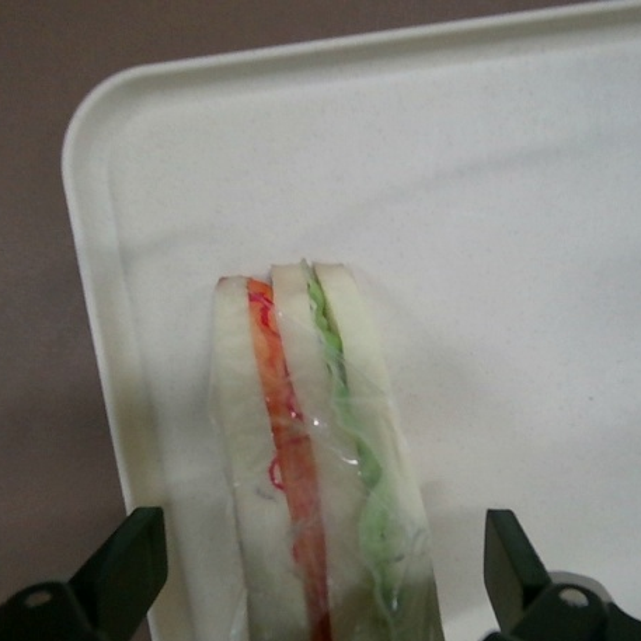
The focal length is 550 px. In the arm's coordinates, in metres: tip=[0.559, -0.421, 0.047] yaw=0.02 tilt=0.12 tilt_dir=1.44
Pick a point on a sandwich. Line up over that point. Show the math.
Sandwich: pixel (330, 515)
Spot straight below the gripper: (329, 518)
Error right in the picture ≈ 0.002 m
Error up in the picture ≈ 0.008 m
Picture right, in the arm's axes = (cos(yaw), sin(yaw)) = (cos(0.02), sin(0.02)) = (1.000, 0.020)
Picture up, in the arm's axes = (-sin(yaw), cos(yaw)) = (-0.020, 1.000)
Move = error right · picture right + error up · picture up = 0.002 · (1.000, 0.020) + 0.008 · (-0.020, 1.000) = (0.002, 0.008) m
Target = tip + move = (0.559, -0.421) + (0.002, 0.008) = (0.561, -0.413) m
Distance to move = √(0.002² + 0.008²) = 0.008 m
Lined up already (within 0.02 m)? 0.008 < 0.02, so yes
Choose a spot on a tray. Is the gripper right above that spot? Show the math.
Tray: pixel (564, 199)
Spot straight below the gripper: (329, 518)
Error right in the picture ≈ 0.086 m
Error up in the picture ≈ 0.101 m
Picture right, in the arm's axes = (cos(yaw), sin(yaw)) = (cos(0.02), sin(0.02)) = (1.000, 0.020)
Picture up, in the arm's axes = (-sin(yaw), cos(yaw)) = (-0.020, 1.000)
Move = error right · picture right + error up · picture up = 0.086 · (1.000, 0.020) + 0.101 · (-0.020, 1.000) = (0.084, 0.103) m
Target = tip + move = (0.559, -0.421) + (0.084, 0.103) = (0.643, -0.318) m
Distance to move = √(0.084² + 0.103²) = 0.133 m
Lined up (within 0.02 m)? 0.133 ≥ 0.02, so no
